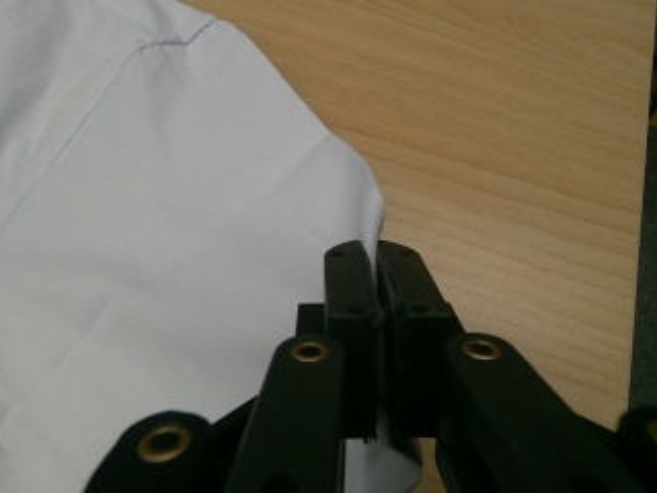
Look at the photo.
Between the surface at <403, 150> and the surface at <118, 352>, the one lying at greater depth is the surface at <403, 150>.
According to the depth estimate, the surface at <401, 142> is 18.7 centimetres from the camera.
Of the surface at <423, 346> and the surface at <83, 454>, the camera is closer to the surface at <423, 346>.
